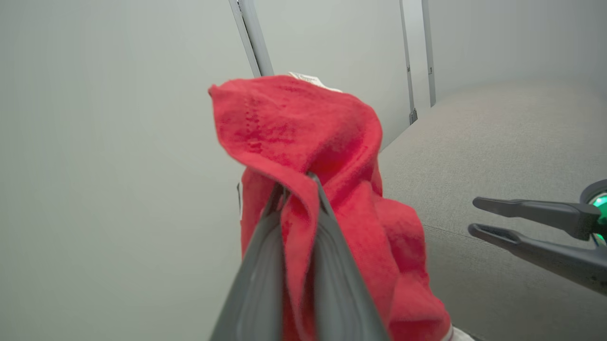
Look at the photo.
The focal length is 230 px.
Distance from the spot at column 518, row 164 to the spot at column 466, row 19 (cm)? Answer: 104.9
Compute the depth of the spot at column 466, row 19 in camera coordinates. In cm, please. Answer: 111.5
please estimate depth for the spot at column 337, row 31
In cm, please. Answer: 90.0
Would you say the spot at column 256, row 149 lies more than 6 centimetres from where the camera is? Answer: yes
What is the distance between the camera and the spot at column 207, row 210 (cm)? Answer: 57.9
